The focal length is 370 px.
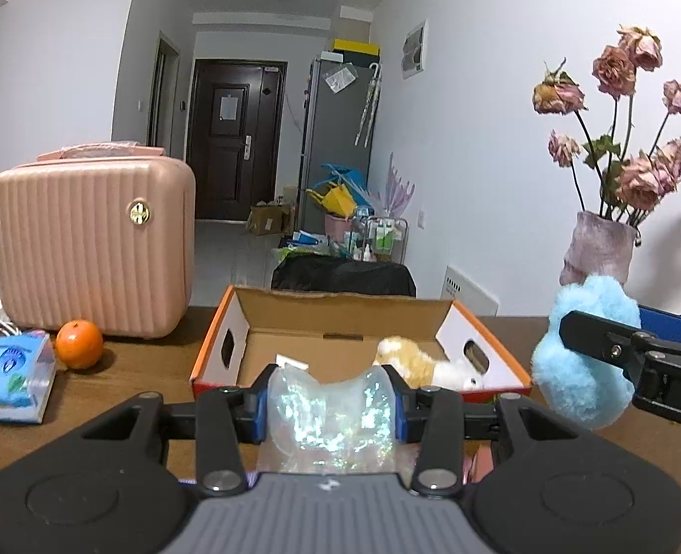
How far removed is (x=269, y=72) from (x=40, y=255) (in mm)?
4531

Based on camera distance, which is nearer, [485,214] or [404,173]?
[485,214]

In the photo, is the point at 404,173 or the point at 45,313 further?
the point at 404,173

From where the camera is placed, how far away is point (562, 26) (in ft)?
2.568

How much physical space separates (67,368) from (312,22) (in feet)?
15.014

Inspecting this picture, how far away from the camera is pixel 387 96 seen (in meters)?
2.561

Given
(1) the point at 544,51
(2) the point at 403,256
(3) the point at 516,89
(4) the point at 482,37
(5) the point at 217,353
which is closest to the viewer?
(5) the point at 217,353

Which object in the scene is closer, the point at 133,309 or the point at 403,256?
the point at 133,309

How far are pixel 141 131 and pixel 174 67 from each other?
3.660 ft

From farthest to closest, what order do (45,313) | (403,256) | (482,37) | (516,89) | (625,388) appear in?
(403,256) > (482,37) > (516,89) > (45,313) > (625,388)

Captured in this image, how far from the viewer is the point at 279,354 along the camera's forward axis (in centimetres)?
46.7

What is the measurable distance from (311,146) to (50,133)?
6.874ft

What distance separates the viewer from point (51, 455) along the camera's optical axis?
0.168ft

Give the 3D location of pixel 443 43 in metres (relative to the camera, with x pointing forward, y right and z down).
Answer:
(1.597, 0.545, -1.221)

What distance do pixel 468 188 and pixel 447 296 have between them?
1.543 ft

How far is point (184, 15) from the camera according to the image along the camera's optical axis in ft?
9.945

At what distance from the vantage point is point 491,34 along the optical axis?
1.176 m

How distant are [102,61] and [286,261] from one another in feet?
7.170

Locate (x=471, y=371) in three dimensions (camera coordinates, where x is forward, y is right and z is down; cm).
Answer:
(39.2, 14.9, 10.6)

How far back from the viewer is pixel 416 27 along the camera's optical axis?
192.5cm

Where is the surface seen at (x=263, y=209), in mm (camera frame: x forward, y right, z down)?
(4136, -883, -771)

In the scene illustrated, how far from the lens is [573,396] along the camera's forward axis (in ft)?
0.481

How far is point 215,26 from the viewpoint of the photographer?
11.732 ft
